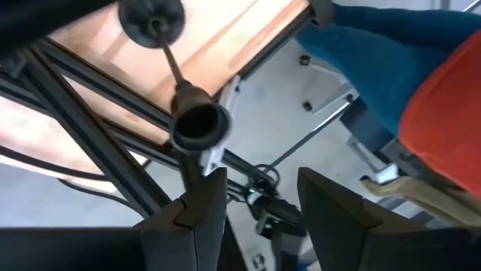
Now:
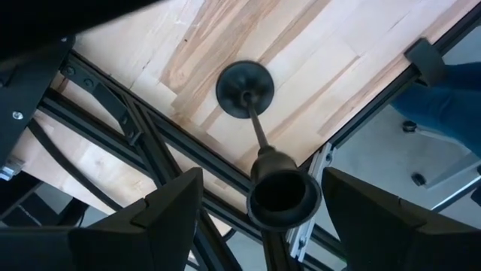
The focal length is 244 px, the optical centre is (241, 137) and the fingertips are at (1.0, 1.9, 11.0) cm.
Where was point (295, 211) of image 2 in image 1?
[210, 137]
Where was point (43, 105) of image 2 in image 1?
out of view
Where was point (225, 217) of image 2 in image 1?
[141, 150]
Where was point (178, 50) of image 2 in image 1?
out of view
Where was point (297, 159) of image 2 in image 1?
[209, 92]
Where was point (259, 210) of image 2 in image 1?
[180, 139]
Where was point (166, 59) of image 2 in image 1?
out of view
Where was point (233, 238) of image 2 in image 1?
[150, 167]
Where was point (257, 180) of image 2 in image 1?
[177, 113]
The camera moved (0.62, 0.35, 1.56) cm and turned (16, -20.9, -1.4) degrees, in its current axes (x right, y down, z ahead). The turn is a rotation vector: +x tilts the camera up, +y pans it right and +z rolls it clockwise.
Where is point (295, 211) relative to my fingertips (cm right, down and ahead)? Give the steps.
In image 1: (210, 137)
Lens distortion: small
With the camera's turn undone = (210, 137) rotated by (-16, 20.9, 1.4) degrees = (301, 209)
Parallax in x = 301 - 295 = 6 px, too small to triangulate
Depth ≈ 10.2 cm
Right of the camera = (x - centre x) * depth / focal length = (295 - 241) * 10.2 / 244 = 2.3 cm
Down from the camera = (y - centre y) * depth / focal length = (211 - 137) * 10.2 / 244 = 3.1 cm
Offset = (right, down, depth) - fingertips = (2.3, 3.1, 10.2) - (1.0, 1.9, 11.0) = (1.3, 1.2, -0.8) cm
Between the fingers? yes
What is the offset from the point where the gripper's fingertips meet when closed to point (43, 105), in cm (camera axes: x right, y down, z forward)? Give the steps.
In image 1: out of view, so can't triangulate
Depth ≈ 23.6 cm
Right of the camera ≈ -19.5 cm
Down from the camera ≈ -3.2 cm
Offset = (right, down, depth) - fingertips = (-19.5, -3.2, 23.6) - (1.0, 1.9, 11.0) = (-20.5, -5.1, 12.6) cm
Between the fingers? no
